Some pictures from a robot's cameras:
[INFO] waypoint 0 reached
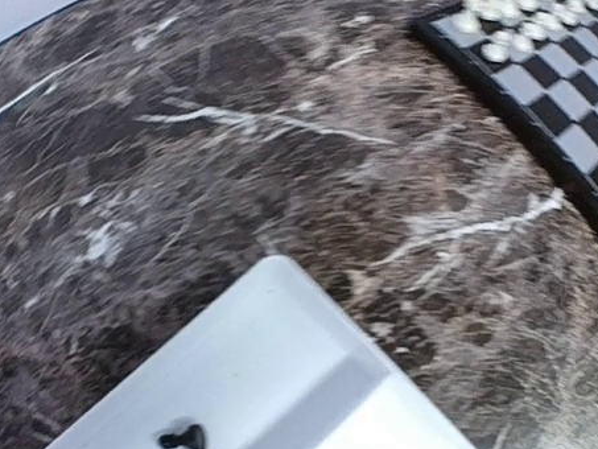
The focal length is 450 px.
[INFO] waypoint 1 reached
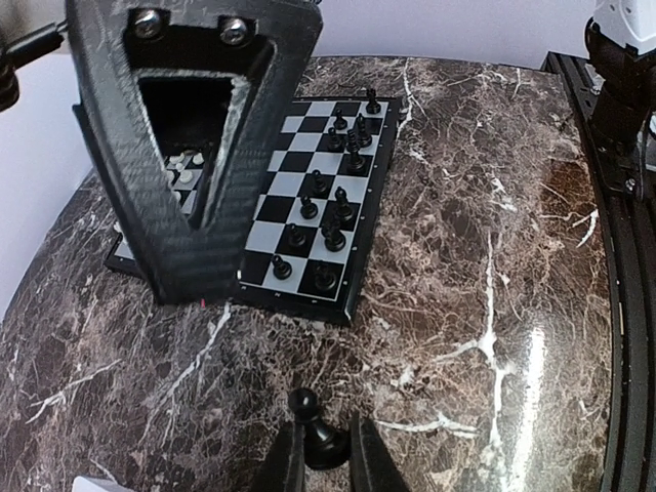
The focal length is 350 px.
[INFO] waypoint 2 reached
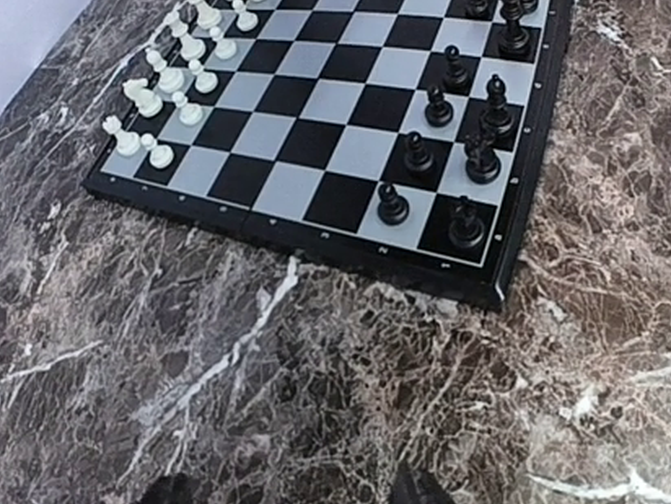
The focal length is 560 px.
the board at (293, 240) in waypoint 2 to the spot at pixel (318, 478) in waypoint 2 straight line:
4.7 inches
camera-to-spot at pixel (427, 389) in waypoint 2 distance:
9.7 inches
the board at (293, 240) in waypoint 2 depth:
11.2 inches
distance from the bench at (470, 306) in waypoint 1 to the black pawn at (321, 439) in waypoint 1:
8.4 inches
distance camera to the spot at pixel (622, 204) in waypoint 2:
10.1 inches
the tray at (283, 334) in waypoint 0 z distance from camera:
9.1 inches
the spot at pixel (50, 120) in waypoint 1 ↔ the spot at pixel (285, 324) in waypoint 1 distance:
20.0 inches
